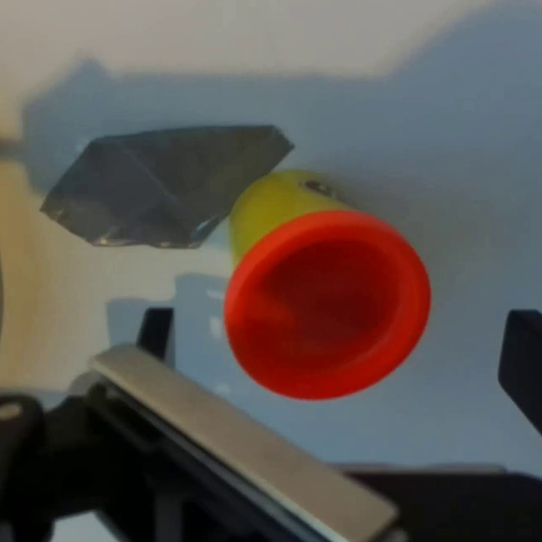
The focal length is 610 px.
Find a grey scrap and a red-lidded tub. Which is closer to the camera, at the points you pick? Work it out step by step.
Grey scrap: at (167, 186), depth ≈ 18.7 cm
Red-lidded tub: at (319, 292), depth ≈ 14.7 cm
Compare the depths: 14.7 < 18.7
Closer: red-lidded tub
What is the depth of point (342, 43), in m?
0.172
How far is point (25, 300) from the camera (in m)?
0.200
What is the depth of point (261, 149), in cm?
18.4
